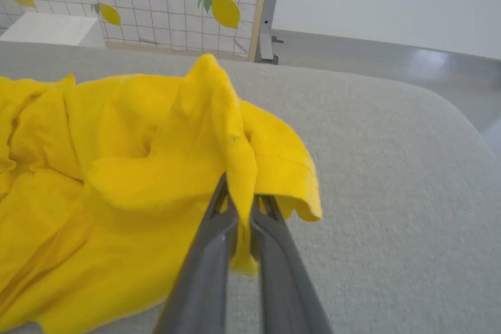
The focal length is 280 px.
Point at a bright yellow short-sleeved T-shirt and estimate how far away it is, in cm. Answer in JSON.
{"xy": [43, 193], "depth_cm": 20.2}
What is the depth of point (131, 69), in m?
0.319
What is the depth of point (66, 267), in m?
0.174
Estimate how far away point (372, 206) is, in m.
0.242
